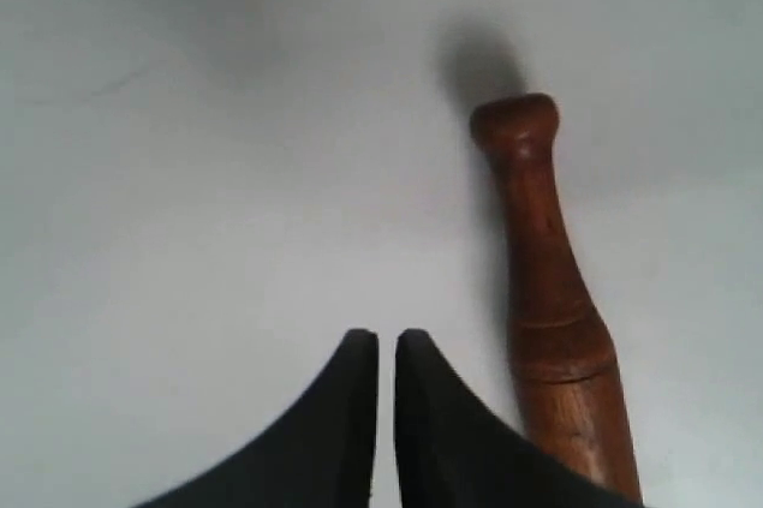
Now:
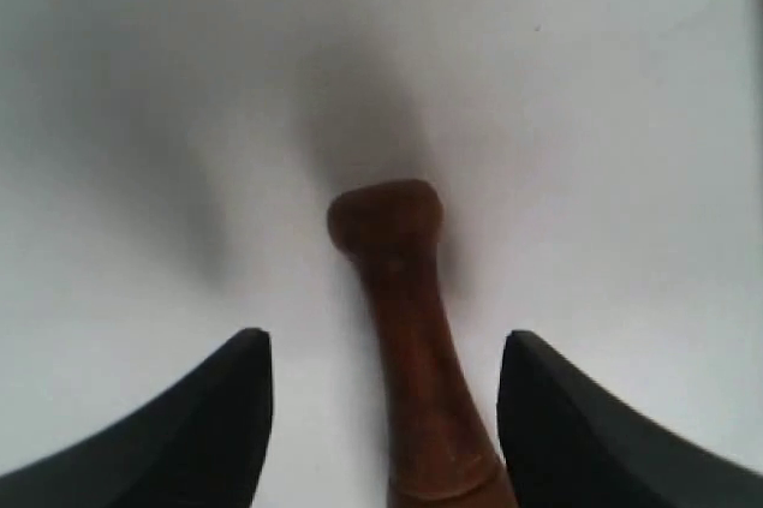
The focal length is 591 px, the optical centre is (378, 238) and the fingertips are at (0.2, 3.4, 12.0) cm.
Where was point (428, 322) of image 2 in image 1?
[544, 195]
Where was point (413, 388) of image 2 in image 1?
[531, 245]
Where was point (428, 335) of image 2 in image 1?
[544, 206]
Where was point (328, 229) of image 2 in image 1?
[470, 131]
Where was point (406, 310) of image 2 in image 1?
[529, 186]
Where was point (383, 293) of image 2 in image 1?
[511, 175]
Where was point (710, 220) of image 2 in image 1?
out of view
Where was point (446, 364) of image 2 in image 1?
[556, 228]
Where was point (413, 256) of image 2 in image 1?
[536, 146]
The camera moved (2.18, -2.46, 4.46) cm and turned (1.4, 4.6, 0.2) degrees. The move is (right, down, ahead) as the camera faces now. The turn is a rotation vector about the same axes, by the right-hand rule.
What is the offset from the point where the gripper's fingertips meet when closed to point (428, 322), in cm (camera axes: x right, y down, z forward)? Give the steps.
In image 1: (544, 195)
Lens distortion: small
With the camera's turn undone = (544, 195) rotated by (-1.4, -4.6, -0.2) degrees = (494, 210)
Shift in y = 210 - 322 = -112 px
Pixels from centre = 210 - 238 = -28 px
Depth = (focal length × move down - pixels from centre × move ahead) / shift = (591 × (-2.46) - (-28) × 4.46) / (-112) = (-1453.86 - (-124.88)) / (-112) = -1328.98 / (-112) = 11.9 cm
Right of the camera = (x - centre x) × depth / focal length = (428 - 378) × 11.9 / 591 = 1.0 cm
Down from the camera = (y - centre y) × depth / focal length = (322 - 238) × 11.9 / 591 = 1.7 cm
From the fingertips = (right, down, depth) - fingertips = (1.0, 1.7, 11.9) - (0.2, 3.4, 12.0) = (0.8, -1.7, -0.1) cm
Would the fingertips close on that exact spot? maybe
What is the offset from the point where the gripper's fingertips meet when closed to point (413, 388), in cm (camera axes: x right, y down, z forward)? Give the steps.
In image 1: (531, 245)
Lens distortion: small
With the camera's turn undone = (531, 245) rotated by (-1.4, -4.6, -0.2) degrees = (481, 259)
Shift in y = 259 - 388 = -129 px
Pixels from centre = 259 - 238 = 21 px
Depth = (focal length × move down - pixels from centre × move ahead) / shift = (591 × (-2.46) - 21 × 4.46) / (-129) = (-1453.86 - 93.66) / (-129) = -1547.52 / (-129) = 12.0 cm
Right of the camera = (x - centre x) × depth / focal length = (413 - 378) × 12.0 / 591 = 0.7 cm
Down from the camera = (y - centre y) × depth / focal length = (388 - 238) × 12.0 / 591 = 3.0 cm
From the fingertips = (right, down, depth) - fingertips = (0.7, 3.0, 12.0) - (0.2, 3.4, 12.0) = (0.5, -0.4, 0.0) cm
Would the fingertips close on that exact spot? yes
